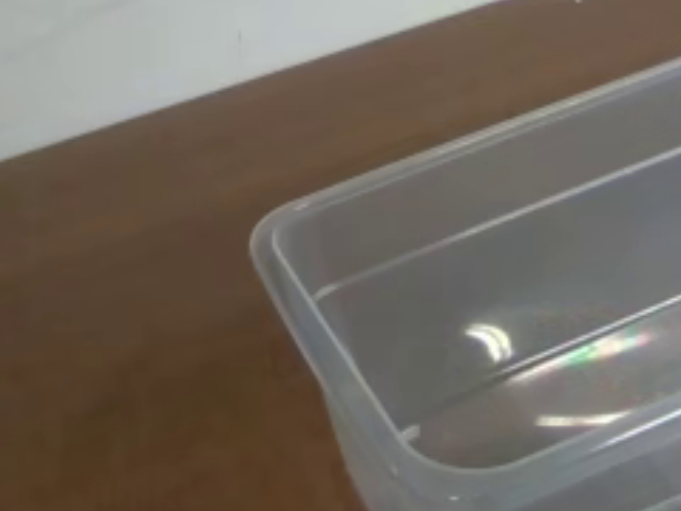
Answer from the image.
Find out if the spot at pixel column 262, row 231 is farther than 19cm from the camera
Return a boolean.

true

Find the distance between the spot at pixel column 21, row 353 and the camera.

The spot at pixel column 21, row 353 has a depth from the camera of 42.2cm.

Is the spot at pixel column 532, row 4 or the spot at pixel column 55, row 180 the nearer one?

Of the spot at pixel column 55, row 180 and the spot at pixel column 532, row 4, the one nearer the lens is the spot at pixel column 55, row 180.

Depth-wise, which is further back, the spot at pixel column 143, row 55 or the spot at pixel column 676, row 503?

Out of the spot at pixel column 143, row 55 and the spot at pixel column 676, row 503, the one further from the camera is the spot at pixel column 143, row 55.

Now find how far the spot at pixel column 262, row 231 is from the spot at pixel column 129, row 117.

The distance of the spot at pixel column 129, row 117 from the spot at pixel column 262, row 231 is about 36.6cm.

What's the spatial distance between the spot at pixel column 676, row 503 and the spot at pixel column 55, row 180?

The vector from the spot at pixel column 676, row 503 to the spot at pixel column 55, row 180 has a length of 43.9cm.

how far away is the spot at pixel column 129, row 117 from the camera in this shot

The range from the camera to the spot at pixel column 129, row 117 is 61.9cm.

